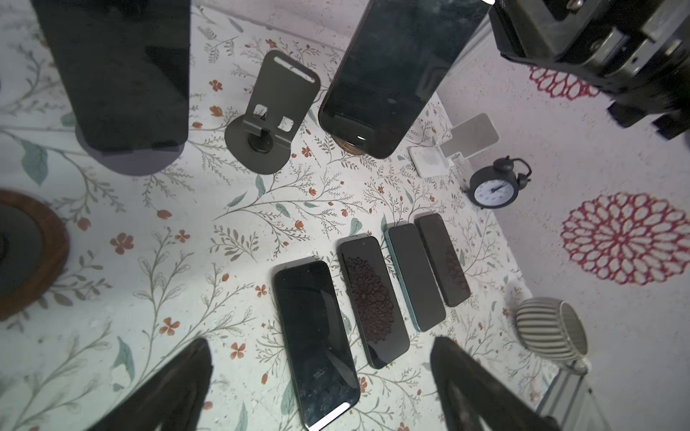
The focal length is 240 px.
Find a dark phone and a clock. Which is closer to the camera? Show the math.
Dark phone: at (391, 75), depth: about 17.3 cm
Clock: at (495, 186), depth: about 52.0 cm
Compare the depths: 17.3 < 52.0
Answer: dark phone
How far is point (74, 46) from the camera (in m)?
0.136
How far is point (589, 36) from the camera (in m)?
0.146
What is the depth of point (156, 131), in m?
0.206
